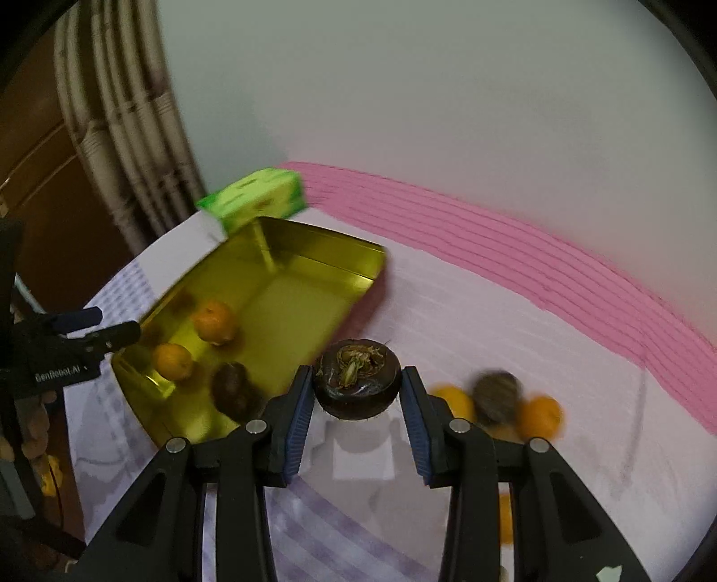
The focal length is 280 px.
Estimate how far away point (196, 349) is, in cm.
23.9
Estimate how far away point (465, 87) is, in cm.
25.4
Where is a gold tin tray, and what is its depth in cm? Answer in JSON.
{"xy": [292, 281], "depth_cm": 28.7}
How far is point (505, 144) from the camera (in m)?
0.275
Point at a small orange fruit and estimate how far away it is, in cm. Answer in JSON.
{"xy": [173, 362], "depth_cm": 19.9}
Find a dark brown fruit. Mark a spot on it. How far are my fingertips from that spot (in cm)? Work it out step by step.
Where the fingertips would meet: pixel (359, 379), depth ≈ 12.9 cm
Dark brown fruit: pixel (357, 374), depth ≈ 10.6 cm
Forward = object depth − fingertip depth = 10.6 − 12.9 = -2.3 cm
Right of the fingertips ≈ -0.1 cm
Down from the fingertips ≈ -0.9 cm
Straight-line distance = √(forward² + right² + down²) = √((-2.3)² + (-0.1)² + (-0.9)²) = 2.5 cm
